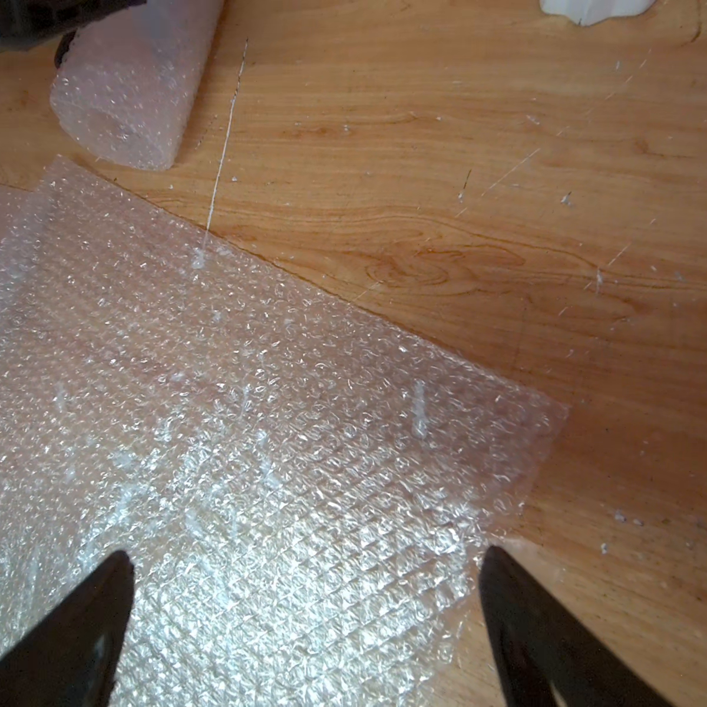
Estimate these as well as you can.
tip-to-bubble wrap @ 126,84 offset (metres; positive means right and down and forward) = [-0.124, -0.115, 0.245]
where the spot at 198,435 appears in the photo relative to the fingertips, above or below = above
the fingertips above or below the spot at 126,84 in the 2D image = below
